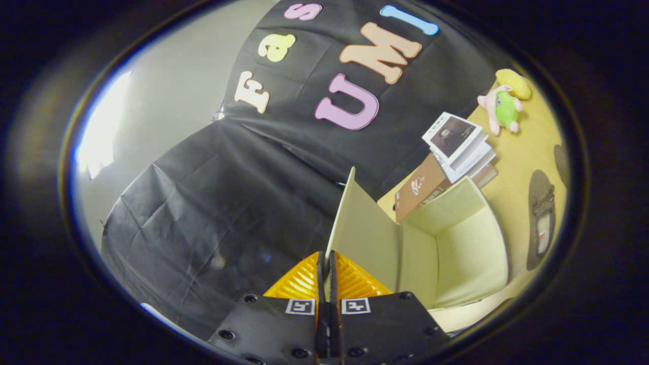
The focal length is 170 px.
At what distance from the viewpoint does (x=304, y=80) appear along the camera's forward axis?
0.735 meters

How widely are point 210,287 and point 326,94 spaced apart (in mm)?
1183

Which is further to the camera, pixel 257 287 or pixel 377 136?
pixel 377 136

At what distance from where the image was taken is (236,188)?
2.394ft

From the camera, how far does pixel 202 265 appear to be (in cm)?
44.0

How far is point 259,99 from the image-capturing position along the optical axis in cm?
86.2

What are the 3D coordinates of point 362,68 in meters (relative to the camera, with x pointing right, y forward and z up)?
(0.169, 0.616, 0.707)

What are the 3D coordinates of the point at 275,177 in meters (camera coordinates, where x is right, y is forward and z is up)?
(-0.294, 0.880, 0.071)

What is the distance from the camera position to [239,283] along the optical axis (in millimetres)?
479

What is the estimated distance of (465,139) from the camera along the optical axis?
1.149 ft

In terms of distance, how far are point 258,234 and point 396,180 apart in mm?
882

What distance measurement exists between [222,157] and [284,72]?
676 millimetres

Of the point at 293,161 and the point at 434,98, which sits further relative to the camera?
the point at 293,161

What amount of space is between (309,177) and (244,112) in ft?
2.394

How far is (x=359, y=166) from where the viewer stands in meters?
1.033

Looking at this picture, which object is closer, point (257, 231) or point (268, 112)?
point (257, 231)

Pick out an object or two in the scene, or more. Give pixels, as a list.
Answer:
- storage box (471, 248)

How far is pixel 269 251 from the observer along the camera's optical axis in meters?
0.634
